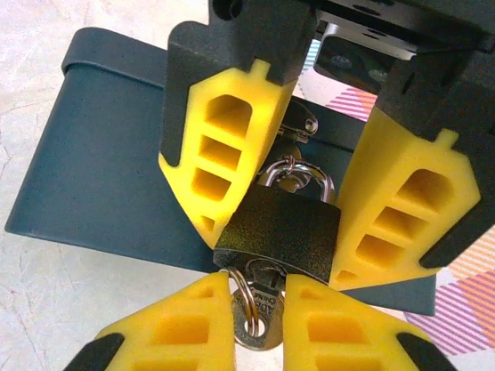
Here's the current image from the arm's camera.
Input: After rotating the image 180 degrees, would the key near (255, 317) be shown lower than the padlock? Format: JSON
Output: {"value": "no"}
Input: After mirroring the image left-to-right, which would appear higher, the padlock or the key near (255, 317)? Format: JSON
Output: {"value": "the padlock"}
